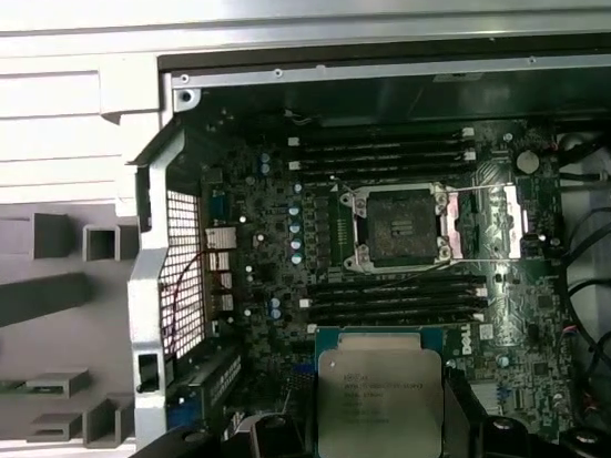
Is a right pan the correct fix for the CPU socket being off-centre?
yes

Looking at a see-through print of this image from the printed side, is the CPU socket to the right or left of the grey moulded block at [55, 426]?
right

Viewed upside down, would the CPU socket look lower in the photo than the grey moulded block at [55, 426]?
yes

